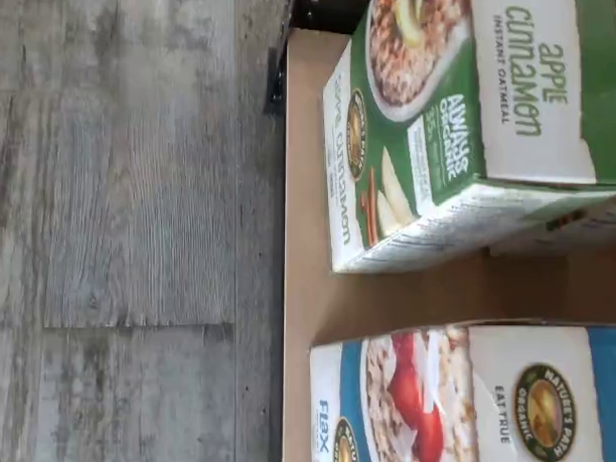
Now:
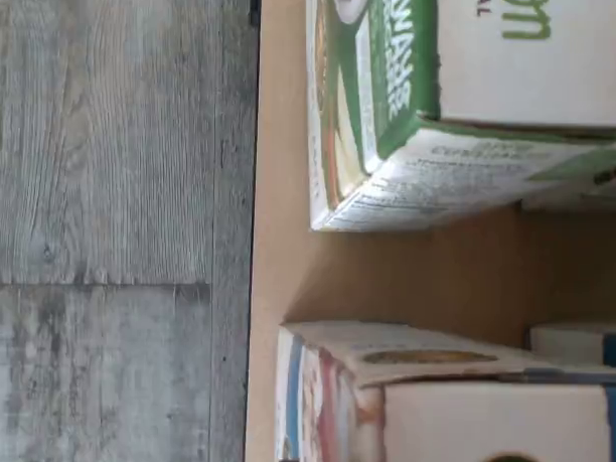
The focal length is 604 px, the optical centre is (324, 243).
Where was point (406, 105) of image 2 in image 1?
[464, 170]
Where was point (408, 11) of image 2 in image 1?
[463, 119]
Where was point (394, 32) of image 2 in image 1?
[452, 130]
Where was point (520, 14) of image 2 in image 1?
[525, 122]
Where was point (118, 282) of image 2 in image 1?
[155, 324]
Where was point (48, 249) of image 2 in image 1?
[94, 297]
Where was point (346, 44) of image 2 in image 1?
[395, 134]
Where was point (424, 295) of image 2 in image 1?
[420, 323]
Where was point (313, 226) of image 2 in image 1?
[334, 269]
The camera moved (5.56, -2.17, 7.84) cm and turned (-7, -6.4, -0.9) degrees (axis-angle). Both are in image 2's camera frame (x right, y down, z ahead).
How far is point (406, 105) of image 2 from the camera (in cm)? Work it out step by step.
Match in image 1: (464, 170)
Lens distortion: small
With the camera's turn undone = (464, 170) rotated by (7, 6.4, 0.9) degrees = (543, 93)
Disparity in x = 543 - 406 = 137 px
Pixels from centre = 543 - 324 = 219 px
Depth = (focal length * move right - pixels from centre * move ahead) / disparity = (604 * 5.56 - 219 * 7.84) / 137 = (3358.24 - 1716.96) / 137 = 1641.28 / 137 = 12.0 cm
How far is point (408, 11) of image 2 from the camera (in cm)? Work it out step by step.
Match in image 1: (463, 119)
Lens distortion: small
With the camera's turn undone = (463, 119) rotated by (7, 6.4, 0.9) degrees = (545, 37)
Disparity in x = 545 - 408 = 137 px
Pixels from centre = 545 - 324 = 221 px
Depth = (focal length * move right - pixels from centre * move ahead) / disparity = (604 * 5.56 - 221 * 7.84) / 137 = (3358.24 - 1732.64) / 137 = 1625.6 / 137 = 11.9 cm
